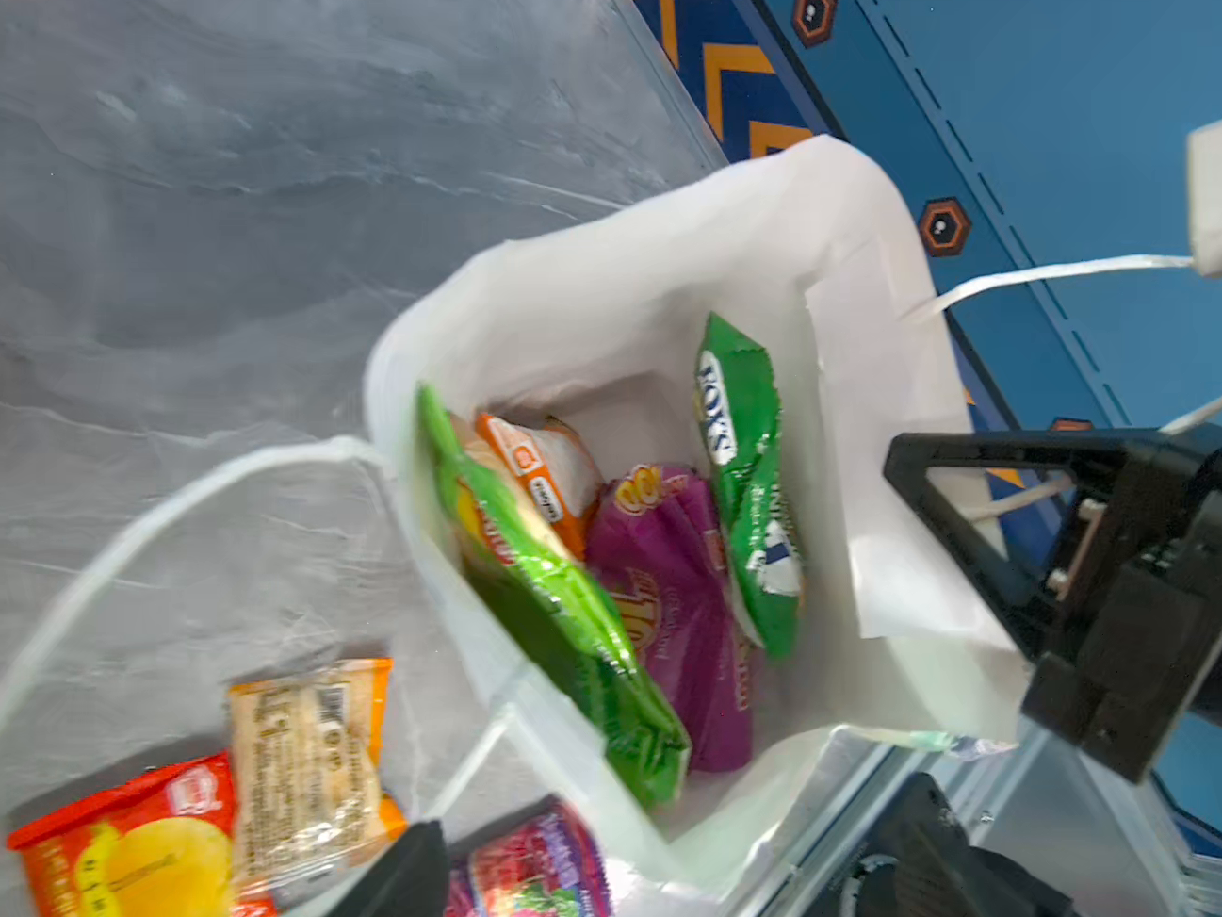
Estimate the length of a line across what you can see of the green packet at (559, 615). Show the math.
Actual size: about 13.6 cm
Edges: (434, 455), (684, 775)
Apparent size = sqrt((684 - 434)^2 + (775 - 455)^2) = 406 px
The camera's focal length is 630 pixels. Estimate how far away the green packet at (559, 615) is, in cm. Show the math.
Distance from the camera = focal length * actual size / apparent size = 630 * 13.6 / 406 = 21.1 cm
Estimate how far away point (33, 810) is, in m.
0.29
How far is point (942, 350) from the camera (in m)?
0.22
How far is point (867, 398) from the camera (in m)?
0.23
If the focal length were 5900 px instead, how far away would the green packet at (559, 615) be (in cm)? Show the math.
Distance from the camera = focal length * actual size / apparent size = 5900 * 13.6 / 406 = 197.6 cm
